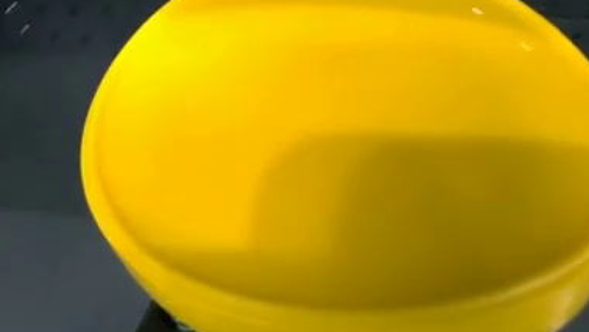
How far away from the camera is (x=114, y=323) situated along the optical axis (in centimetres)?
25.6

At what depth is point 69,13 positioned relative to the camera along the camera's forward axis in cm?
37.6

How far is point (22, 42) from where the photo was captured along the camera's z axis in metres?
0.399

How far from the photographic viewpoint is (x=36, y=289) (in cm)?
26.8

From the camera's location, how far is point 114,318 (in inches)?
10.16

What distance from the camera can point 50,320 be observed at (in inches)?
10.10

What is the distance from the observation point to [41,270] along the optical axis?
0.904 ft

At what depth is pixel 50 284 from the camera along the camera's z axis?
270 mm

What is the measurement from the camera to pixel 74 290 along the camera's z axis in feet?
0.880
